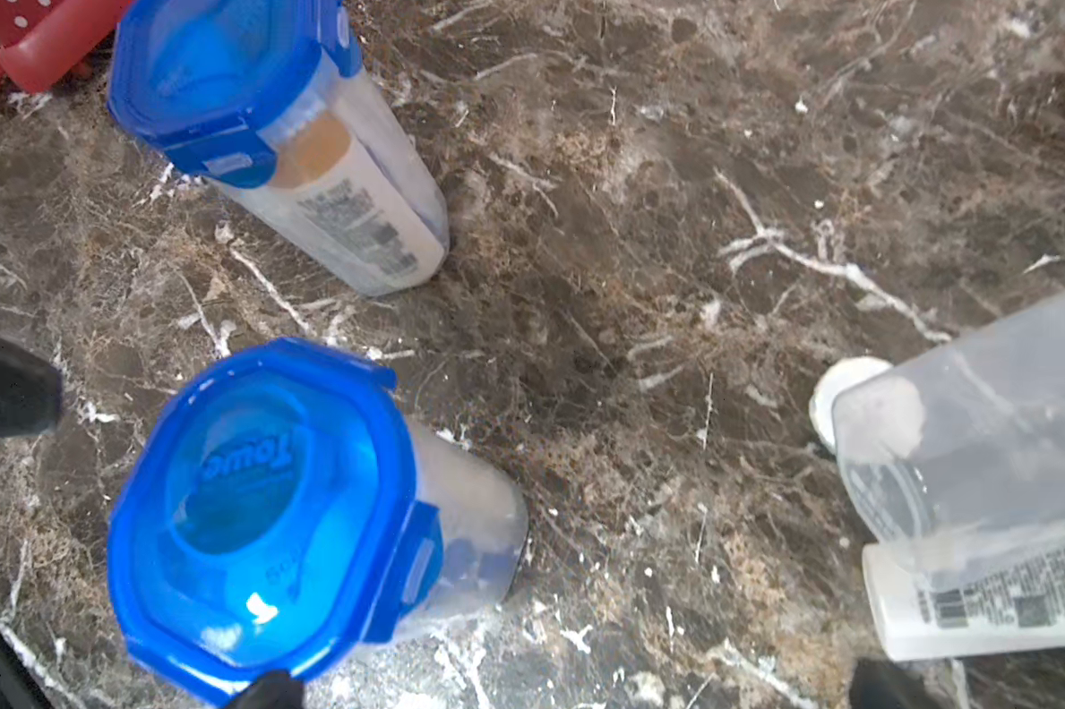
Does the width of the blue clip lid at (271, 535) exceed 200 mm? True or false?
False.

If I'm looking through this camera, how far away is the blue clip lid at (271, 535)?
The camera is 0.153 m from the blue clip lid at (271, 535).

